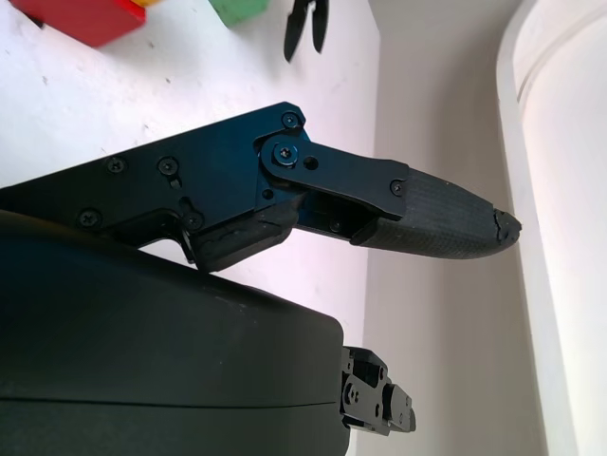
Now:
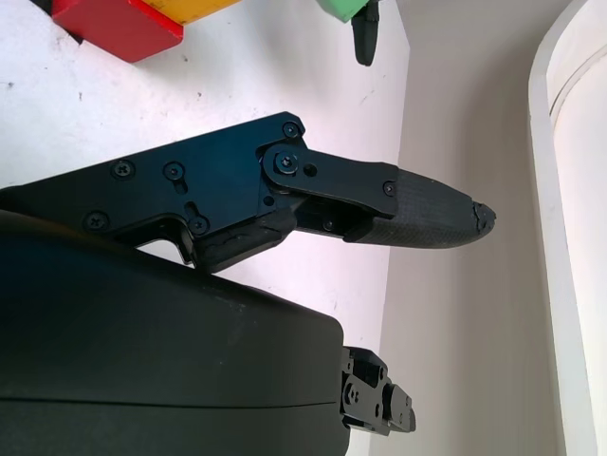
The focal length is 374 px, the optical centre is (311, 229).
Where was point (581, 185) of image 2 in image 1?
[550, 165]
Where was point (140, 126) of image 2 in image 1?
[109, 112]
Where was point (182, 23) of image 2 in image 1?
[144, 5]
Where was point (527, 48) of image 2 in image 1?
[495, 34]
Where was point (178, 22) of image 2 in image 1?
[140, 4]
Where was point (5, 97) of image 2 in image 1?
out of view
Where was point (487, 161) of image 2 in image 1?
[460, 145]
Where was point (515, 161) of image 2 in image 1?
[487, 144]
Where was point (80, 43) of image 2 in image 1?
[40, 27]
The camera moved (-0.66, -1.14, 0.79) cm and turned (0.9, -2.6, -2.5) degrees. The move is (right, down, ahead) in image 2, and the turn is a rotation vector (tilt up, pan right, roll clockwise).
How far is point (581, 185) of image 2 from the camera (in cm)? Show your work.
Same point in image 1: (550, 165)
Lens distortion: small
With the camera's turn undone = (550, 165) rotated by (-0.9, 2.6, 2.5) degrees = (577, 180)
Disparity in y = 180 − 185 = -5 px, too small to triangulate
Depth by eye ≈ 80.0 cm
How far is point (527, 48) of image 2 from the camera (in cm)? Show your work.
Same point in image 1: (495, 34)
Lens distortion: small
With the camera's turn undone = (495, 34) rotated by (-0.9, 2.6, 2.5) degrees = (523, 45)
Disparity in x = 523 − 527 = -4 px, too small to triangulate
Depth by eye ≈ 96.6 cm
